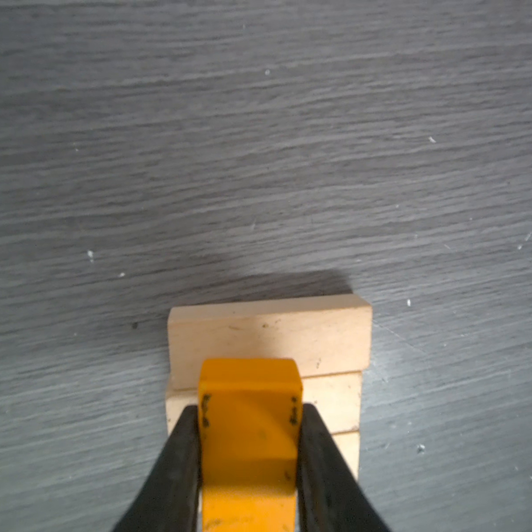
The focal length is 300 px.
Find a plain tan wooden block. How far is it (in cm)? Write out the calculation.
Location: (317, 331)
Edges: (168, 349), (371, 333)
Size in pixels = √((371 - 168)² + (349 - 333)²) = 204 px
Actual size ≈ 7.4 cm
Depth = focal length · actual size / size in pixels = 300 · 7.4 / 204 = 10.9 cm
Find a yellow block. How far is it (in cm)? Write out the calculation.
Location: (249, 390)
Edges: (201, 445), (297, 445)
Size in pixels = 297 - 201 = 96 px
Actual size ≈ 2.5 cm
Depth = focal length · actual size / size in pixels = 300 · 2.5 / 96 = 7.8 cm
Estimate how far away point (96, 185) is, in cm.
10.5
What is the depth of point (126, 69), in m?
0.100
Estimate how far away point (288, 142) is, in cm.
11.1
